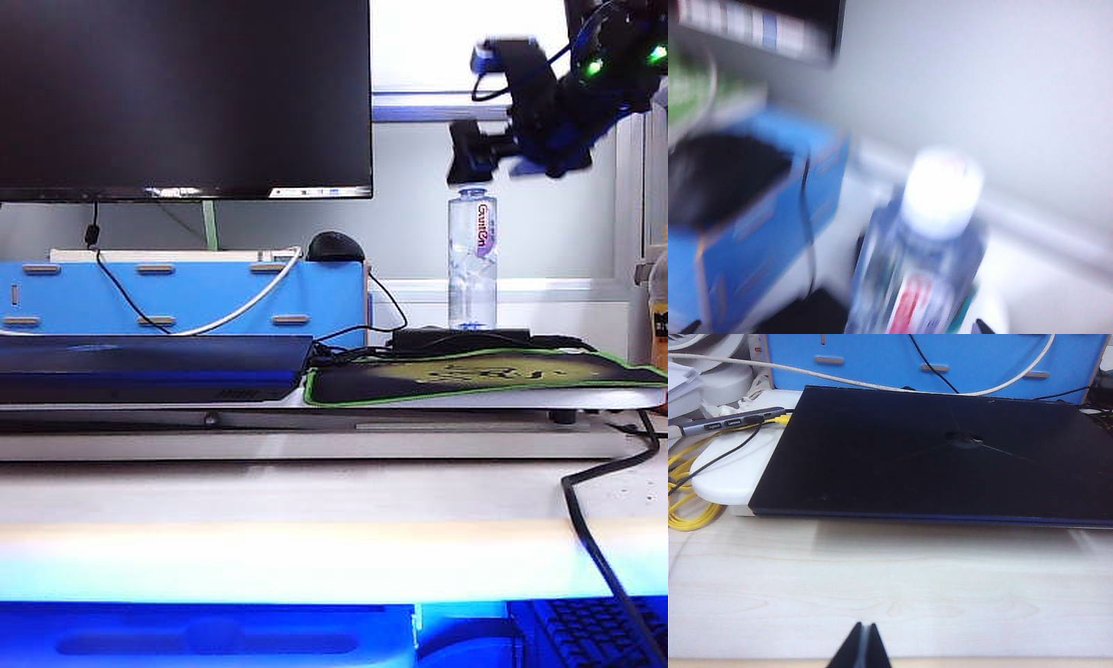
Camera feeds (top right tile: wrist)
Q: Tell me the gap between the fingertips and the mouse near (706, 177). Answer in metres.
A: About 0.187 metres straight-line.
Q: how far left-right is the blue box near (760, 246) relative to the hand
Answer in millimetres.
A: Probably 86 millimetres left.
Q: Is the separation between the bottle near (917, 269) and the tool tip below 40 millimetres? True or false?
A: false
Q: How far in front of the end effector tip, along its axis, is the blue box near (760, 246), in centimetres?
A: About 15.5 centimetres.
